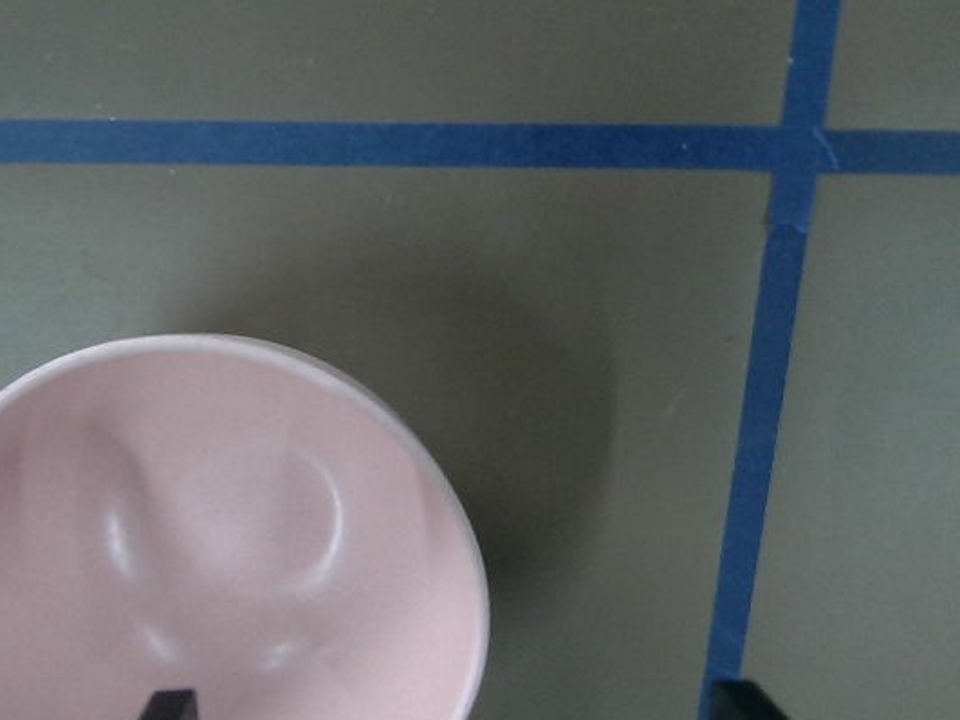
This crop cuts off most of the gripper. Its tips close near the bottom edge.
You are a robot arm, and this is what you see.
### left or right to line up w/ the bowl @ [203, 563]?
For the bowl @ [203, 563], it's left.

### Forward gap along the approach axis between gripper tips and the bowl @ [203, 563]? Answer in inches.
2.6 in ahead.

